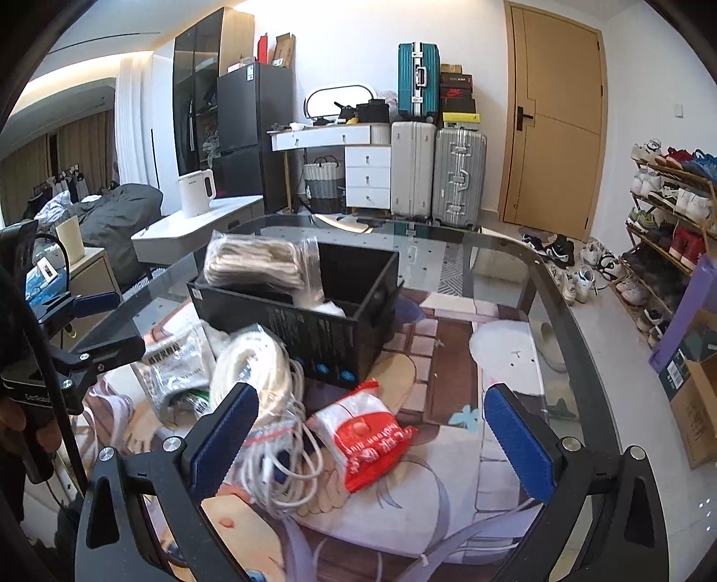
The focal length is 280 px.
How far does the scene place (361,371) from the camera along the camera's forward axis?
20.9cm

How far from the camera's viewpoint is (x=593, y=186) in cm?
162.9

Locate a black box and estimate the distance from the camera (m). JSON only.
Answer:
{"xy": [313, 331], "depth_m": 0.192}

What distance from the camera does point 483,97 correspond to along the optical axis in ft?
5.14

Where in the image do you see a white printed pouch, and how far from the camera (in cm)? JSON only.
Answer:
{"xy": [179, 367], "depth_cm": 18.9}

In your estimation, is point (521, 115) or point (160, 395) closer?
point (160, 395)

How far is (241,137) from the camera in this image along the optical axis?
181.3 centimetres

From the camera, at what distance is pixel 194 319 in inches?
11.45

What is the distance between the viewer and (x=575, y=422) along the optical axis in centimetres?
17.9

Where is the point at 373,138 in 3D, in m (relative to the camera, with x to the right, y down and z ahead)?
(0.008, -1.213, 1.668)

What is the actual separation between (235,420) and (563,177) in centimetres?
260.1

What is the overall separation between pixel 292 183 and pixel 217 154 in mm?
855

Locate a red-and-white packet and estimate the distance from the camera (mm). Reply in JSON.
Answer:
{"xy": [363, 438], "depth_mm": 158}

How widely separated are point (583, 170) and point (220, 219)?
265.1 centimetres

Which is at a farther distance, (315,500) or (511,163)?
(511,163)

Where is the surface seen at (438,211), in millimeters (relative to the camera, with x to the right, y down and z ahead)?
(466, -693, 1819)

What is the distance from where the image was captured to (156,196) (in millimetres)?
1370

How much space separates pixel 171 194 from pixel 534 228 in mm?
3855

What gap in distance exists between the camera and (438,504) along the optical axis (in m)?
0.14
